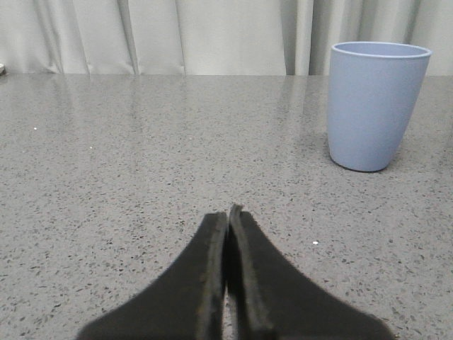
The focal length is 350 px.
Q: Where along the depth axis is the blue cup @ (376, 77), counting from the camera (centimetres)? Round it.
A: 27
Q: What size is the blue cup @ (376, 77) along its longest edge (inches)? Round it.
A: 5
